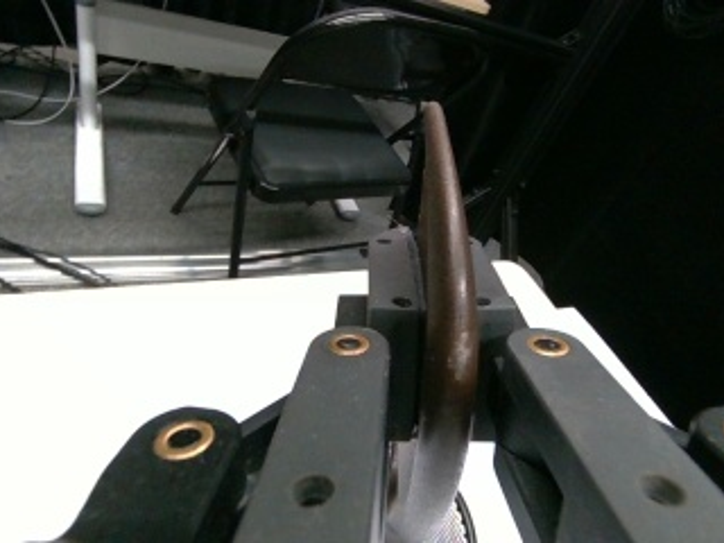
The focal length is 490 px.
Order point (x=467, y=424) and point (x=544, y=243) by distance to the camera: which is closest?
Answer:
point (x=467, y=424)
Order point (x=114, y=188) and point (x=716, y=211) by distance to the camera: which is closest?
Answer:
point (x=716, y=211)
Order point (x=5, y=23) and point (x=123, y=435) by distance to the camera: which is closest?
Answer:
point (x=123, y=435)
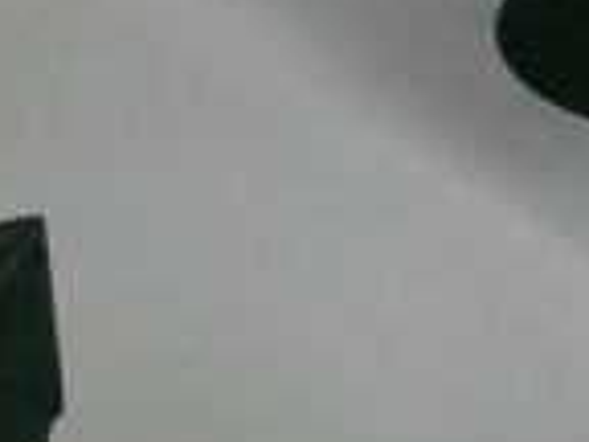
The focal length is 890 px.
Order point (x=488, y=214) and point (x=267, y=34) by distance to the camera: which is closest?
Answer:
point (x=488, y=214)
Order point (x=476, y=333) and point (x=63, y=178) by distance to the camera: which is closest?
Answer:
point (x=476, y=333)
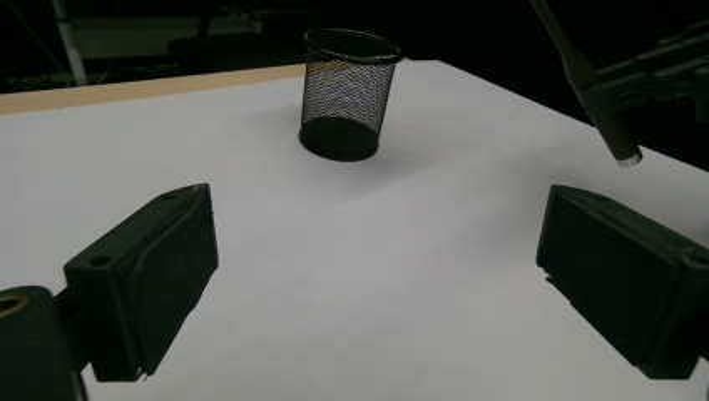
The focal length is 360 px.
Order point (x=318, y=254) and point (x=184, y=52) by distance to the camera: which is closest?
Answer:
point (x=318, y=254)
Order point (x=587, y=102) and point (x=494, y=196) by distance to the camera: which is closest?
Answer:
point (x=587, y=102)
